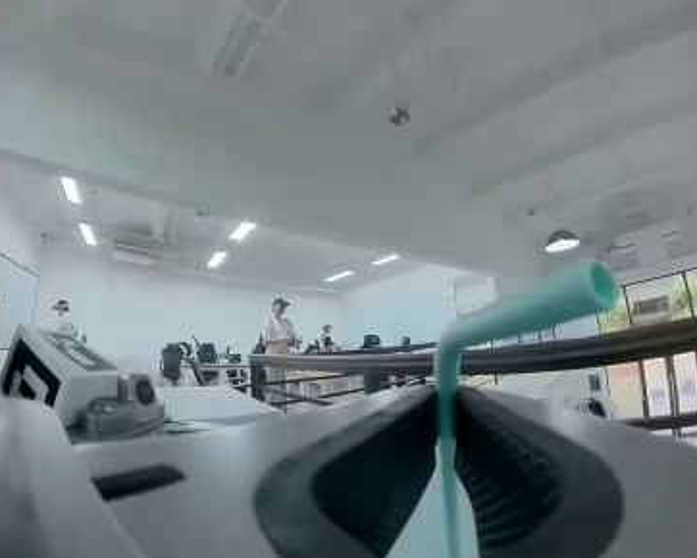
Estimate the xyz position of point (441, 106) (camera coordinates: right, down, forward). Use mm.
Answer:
(1079, -2197, 3159)

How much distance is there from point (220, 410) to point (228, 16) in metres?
2.842

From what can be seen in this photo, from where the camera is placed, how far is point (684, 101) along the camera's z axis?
1.767 metres

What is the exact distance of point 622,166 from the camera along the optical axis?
3.333 meters

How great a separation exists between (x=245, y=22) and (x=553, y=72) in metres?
3.251

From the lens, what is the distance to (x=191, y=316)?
6805mm

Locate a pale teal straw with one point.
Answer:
(518, 304)

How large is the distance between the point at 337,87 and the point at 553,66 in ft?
8.385

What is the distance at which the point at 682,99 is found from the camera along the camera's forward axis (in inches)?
69.79

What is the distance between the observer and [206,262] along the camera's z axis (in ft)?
22.864

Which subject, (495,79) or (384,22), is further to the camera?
(495,79)

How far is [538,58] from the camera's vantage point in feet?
7.113

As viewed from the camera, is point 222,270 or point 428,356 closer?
point 428,356

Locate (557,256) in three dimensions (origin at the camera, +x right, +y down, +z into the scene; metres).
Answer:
(5.173, -0.467, 5.994)

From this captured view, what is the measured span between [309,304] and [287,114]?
486.7cm

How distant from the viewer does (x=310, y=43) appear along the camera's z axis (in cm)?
238.4

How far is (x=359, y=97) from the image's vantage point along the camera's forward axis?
302.1cm

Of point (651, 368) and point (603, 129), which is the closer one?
point (603, 129)
